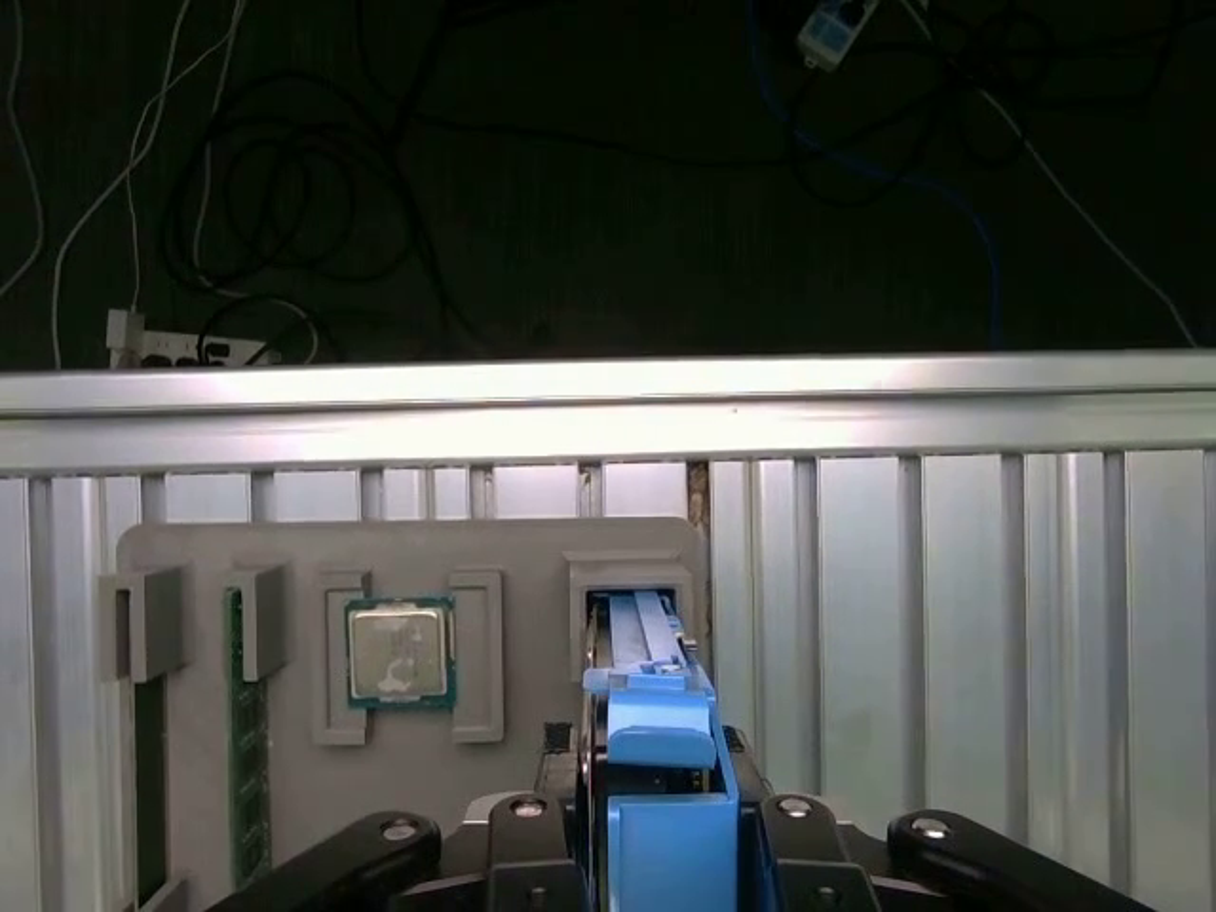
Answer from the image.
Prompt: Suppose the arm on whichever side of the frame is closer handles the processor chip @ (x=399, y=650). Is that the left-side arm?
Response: yes

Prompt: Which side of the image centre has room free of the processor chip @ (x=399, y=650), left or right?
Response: right

